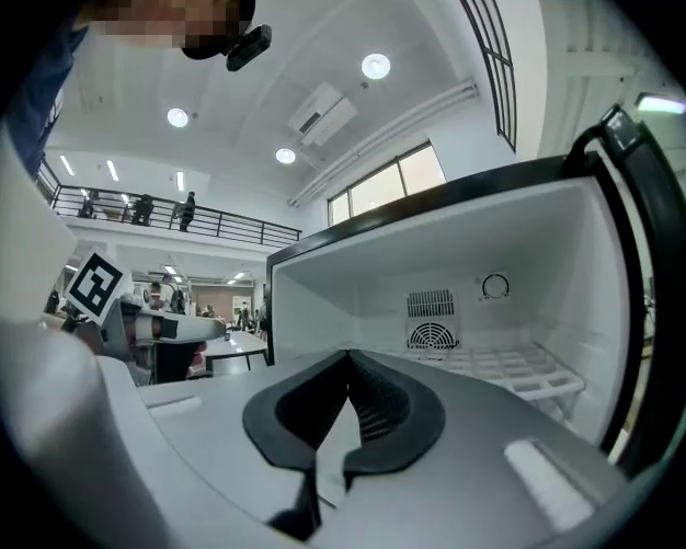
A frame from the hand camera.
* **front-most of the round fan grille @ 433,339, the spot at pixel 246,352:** the round fan grille @ 433,339
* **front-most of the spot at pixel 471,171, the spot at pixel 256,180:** the spot at pixel 471,171
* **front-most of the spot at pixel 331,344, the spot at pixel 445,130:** the spot at pixel 331,344
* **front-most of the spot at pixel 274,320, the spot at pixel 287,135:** the spot at pixel 274,320
